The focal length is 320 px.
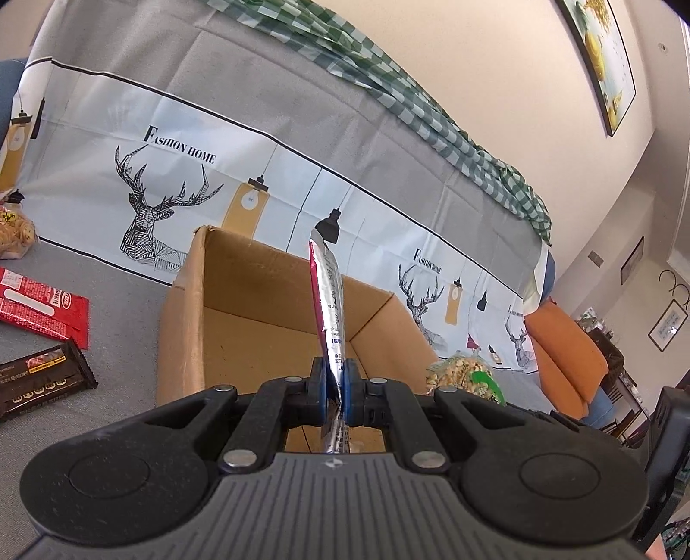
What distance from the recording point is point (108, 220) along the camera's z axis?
375 millimetres

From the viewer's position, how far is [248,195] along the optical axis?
0.514m

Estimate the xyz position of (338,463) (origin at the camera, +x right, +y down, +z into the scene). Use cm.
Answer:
(0.0, 3.6, 5.9)

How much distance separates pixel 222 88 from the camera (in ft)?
1.377

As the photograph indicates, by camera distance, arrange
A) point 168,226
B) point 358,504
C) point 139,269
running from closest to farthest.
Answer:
1. point 358,504
2. point 139,269
3. point 168,226

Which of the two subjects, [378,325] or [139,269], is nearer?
[139,269]

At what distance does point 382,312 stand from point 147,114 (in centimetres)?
47.4

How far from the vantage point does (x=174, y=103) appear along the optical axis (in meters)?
0.393

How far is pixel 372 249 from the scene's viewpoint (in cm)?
68.1

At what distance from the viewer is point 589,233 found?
1540 mm

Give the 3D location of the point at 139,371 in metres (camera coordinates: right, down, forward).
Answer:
(-0.193, 0.083, 0.266)

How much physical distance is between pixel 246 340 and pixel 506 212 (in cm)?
89.8

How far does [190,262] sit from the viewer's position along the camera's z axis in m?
0.259

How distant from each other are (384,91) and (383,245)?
1.084 feet

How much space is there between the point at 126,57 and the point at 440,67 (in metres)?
0.744

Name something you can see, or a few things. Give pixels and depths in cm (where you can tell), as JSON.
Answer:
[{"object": "dark brown bar", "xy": [41, 379]}, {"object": "red packet", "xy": [41, 308]}, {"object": "green ring", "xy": [487, 380]}, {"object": "slim silver-and-red sachet", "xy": [329, 297]}, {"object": "open cardboard box", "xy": [190, 319], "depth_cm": 20.0}]

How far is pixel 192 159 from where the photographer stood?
0.435 metres

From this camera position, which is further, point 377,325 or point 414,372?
point 377,325
